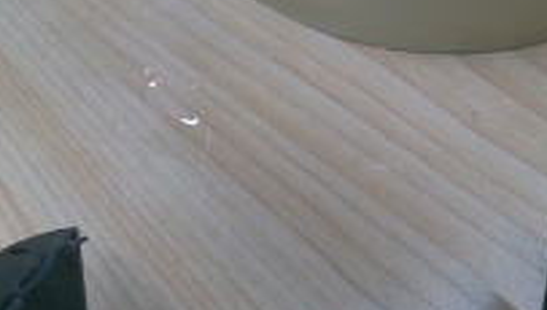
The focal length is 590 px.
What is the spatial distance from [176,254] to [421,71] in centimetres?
7.0

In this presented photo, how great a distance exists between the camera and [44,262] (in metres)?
0.074

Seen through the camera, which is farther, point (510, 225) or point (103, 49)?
point (103, 49)

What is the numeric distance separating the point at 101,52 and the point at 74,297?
73 mm

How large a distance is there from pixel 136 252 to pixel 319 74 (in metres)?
0.057

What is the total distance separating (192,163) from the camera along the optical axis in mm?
121

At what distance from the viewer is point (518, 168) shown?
121mm

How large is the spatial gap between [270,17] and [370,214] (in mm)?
57

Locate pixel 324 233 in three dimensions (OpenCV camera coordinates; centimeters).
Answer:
(1.0, 1.5, 11.2)

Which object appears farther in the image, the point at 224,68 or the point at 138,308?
the point at 224,68

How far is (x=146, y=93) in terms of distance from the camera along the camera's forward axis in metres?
0.131

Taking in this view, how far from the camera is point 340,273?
0.107 meters

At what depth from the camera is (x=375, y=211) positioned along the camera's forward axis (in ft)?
0.377

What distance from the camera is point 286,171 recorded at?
0.394ft

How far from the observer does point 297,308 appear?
0.103 meters

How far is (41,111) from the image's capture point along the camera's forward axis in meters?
0.128

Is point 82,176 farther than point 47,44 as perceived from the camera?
No

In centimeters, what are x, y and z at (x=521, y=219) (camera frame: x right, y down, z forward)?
(4.8, 1.3, 11.4)

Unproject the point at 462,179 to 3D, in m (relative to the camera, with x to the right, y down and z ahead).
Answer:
(0.038, 0.005, 0.120)

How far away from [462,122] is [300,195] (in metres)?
0.040
